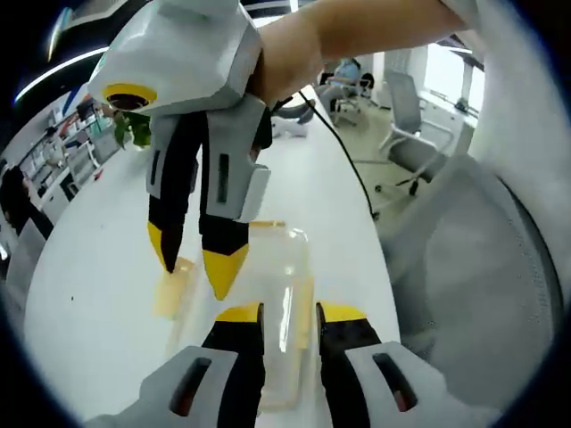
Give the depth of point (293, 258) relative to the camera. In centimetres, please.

24.8 centimetres.

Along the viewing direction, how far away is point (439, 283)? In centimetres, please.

16.3 centimetres.

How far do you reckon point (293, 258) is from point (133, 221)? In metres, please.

0.354 metres.

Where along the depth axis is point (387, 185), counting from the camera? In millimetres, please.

1514 millimetres.

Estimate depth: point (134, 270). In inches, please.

8.9 inches.

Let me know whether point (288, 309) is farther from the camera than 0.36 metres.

No.

